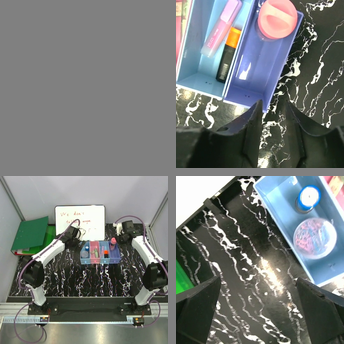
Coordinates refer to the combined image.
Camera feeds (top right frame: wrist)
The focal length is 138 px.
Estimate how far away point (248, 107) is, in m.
0.226
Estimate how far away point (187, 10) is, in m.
0.220
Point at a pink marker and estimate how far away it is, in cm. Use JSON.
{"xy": [220, 28], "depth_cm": 24.2}
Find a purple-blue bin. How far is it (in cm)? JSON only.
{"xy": [255, 87], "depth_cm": 29.3}
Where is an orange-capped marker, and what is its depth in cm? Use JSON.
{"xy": [228, 56], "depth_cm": 25.7}
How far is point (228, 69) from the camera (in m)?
0.265
